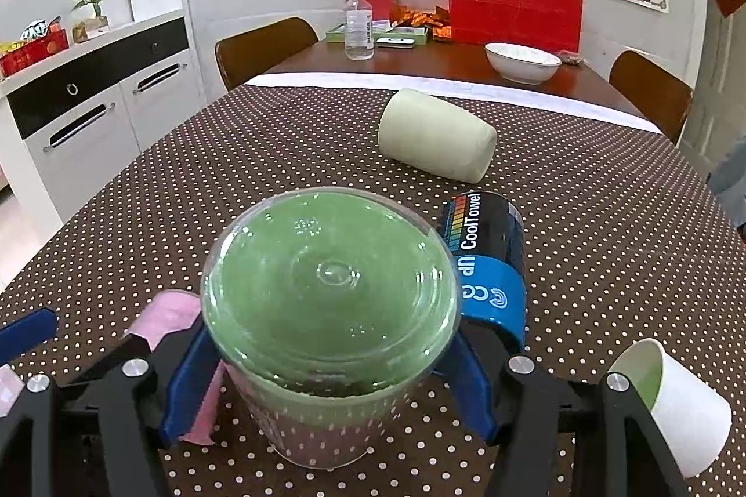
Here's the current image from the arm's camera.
depth to the dotted tablecloth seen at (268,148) (metres) ... 0.440
the pale cream cup grip opening (metres) ... 0.074
3D dist the black-and-blue CoolTowel can seen at (491,253) to the bowl seen at (523,62) (metres) ... 0.571
